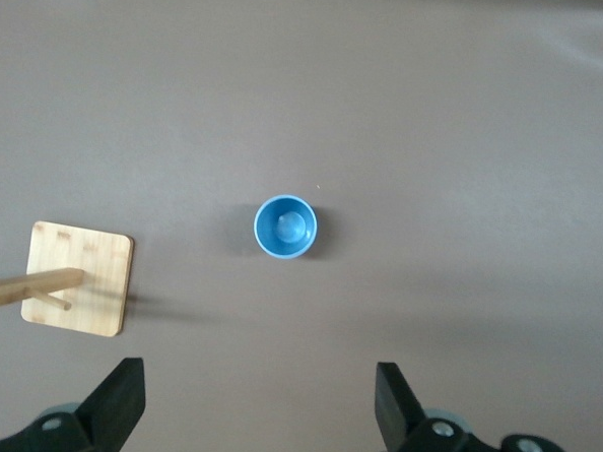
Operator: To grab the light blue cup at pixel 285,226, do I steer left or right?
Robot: Right.
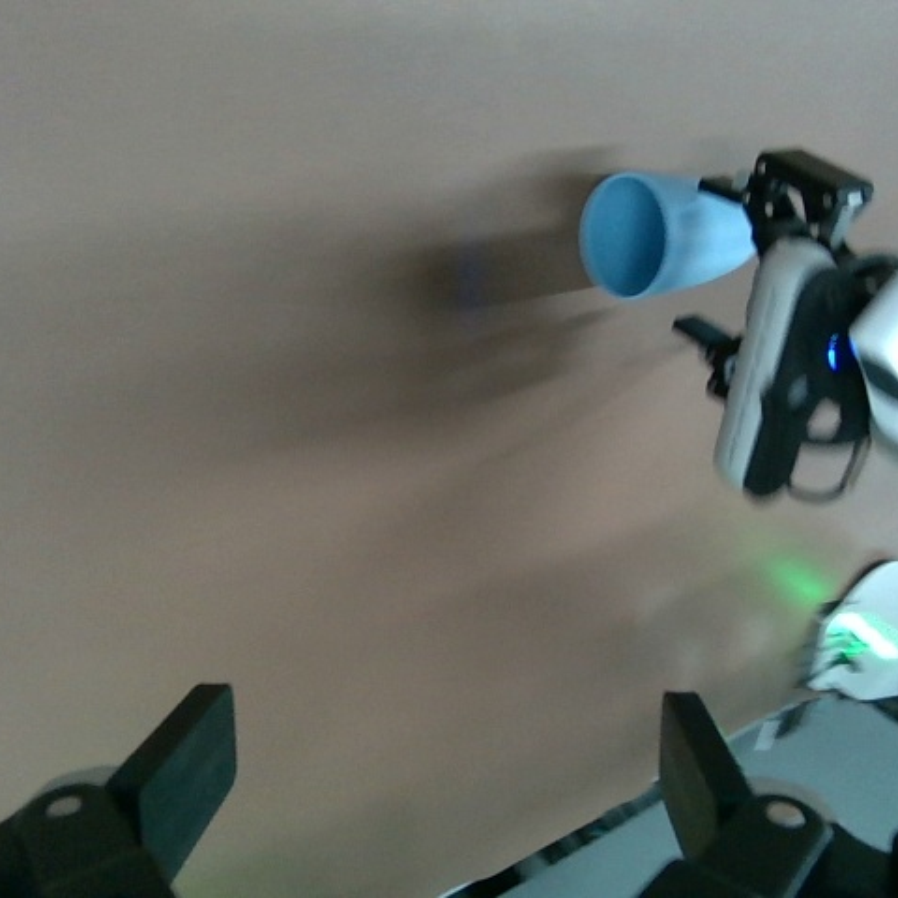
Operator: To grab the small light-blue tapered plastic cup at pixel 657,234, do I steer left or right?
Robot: Right.
